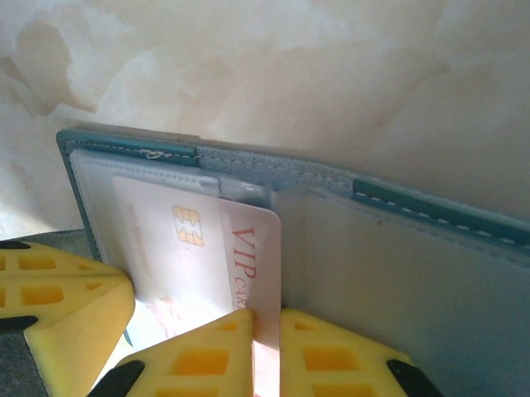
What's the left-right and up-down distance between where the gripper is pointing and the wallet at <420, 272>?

right 3.3 centimetres and up 2.8 centimetres

